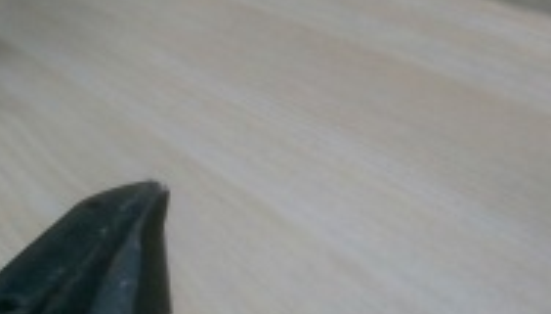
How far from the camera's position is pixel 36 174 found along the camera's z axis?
0.870 feet

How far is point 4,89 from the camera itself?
0.321 metres

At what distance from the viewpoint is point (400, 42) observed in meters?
0.253

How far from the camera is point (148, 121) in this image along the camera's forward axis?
267 millimetres

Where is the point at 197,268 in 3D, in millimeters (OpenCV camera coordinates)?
(-24, 35, 205)

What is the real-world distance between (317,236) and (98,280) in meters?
0.126

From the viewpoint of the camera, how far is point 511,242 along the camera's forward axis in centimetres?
17.5

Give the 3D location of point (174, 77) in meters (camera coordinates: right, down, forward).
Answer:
(-0.043, -0.034, 0.284)

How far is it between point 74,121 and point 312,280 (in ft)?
0.474

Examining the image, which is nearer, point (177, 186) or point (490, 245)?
point (490, 245)

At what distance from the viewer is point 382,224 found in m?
0.194

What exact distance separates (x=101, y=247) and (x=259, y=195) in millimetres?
140

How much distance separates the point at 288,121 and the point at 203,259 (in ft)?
0.208

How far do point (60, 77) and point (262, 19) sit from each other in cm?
9.9

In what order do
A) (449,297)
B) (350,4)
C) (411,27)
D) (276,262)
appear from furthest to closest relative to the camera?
(350,4)
(411,27)
(276,262)
(449,297)

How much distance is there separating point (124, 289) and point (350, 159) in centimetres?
14.3

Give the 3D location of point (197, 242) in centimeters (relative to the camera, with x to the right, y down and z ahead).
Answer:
(-2.5, 2.8, 21.3)

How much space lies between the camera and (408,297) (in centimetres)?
17.3

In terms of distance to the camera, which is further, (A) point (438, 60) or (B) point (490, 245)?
(A) point (438, 60)

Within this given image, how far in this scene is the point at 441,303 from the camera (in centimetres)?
16.9

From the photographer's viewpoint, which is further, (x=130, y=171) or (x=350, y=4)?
(x=350, y=4)

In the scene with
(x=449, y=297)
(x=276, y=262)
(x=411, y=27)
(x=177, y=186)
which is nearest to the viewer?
(x=449, y=297)

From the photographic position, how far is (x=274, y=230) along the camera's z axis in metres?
0.206
